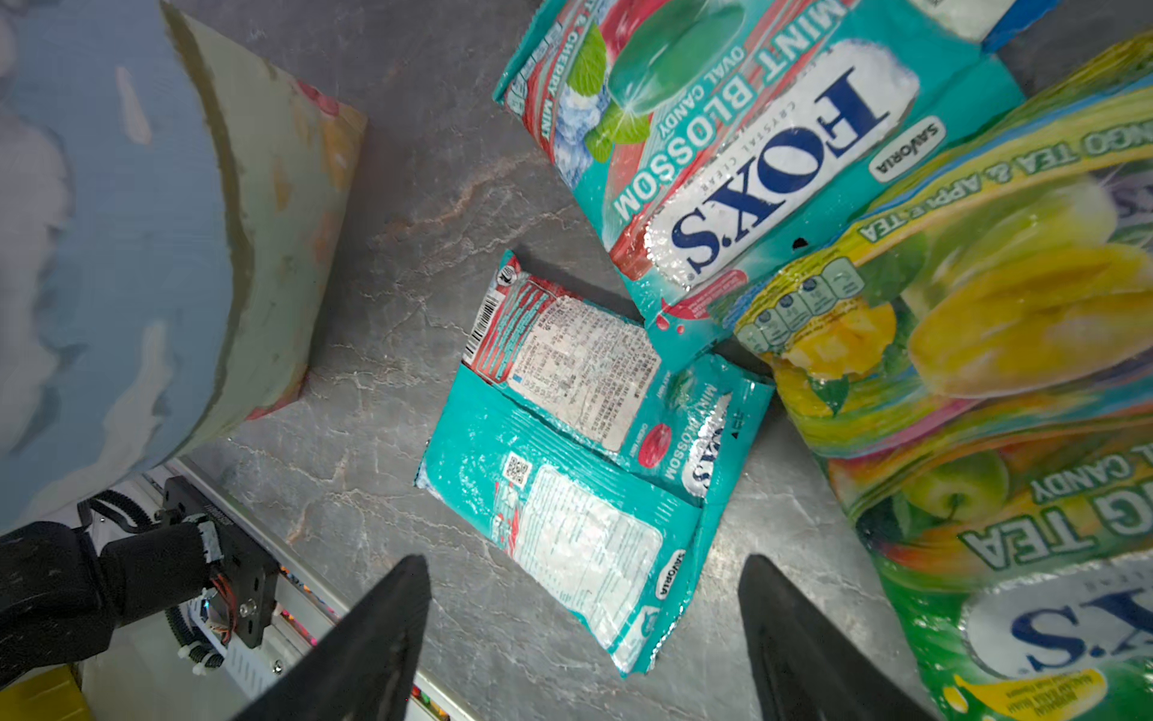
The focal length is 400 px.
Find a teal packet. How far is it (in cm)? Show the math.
Location: (606, 532)
Endpoints: (447, 403), (713, 537)
Span in pixels = √((713 − 447)² + (537 − 403)²) = 298 px
Real span ≈ 13.3 cm
Depth = focal length × real span / span in pixels = 400 × 13.3 / 298 = 17.9 cm
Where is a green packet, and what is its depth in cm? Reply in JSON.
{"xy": [955, 339], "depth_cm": 11.2}
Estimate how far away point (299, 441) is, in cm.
31.5
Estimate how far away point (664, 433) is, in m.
0.165
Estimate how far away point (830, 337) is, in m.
0.126
